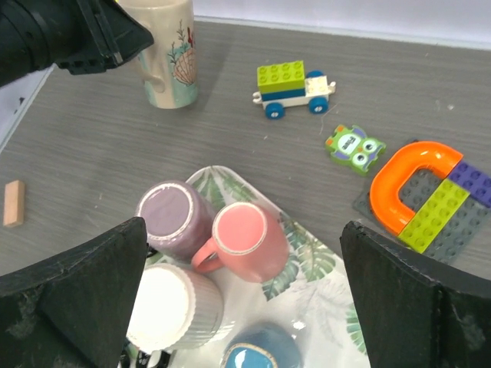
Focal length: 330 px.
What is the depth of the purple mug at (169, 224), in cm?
37.2
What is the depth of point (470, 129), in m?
0.437
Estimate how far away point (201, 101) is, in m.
0.546
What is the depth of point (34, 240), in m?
0.512
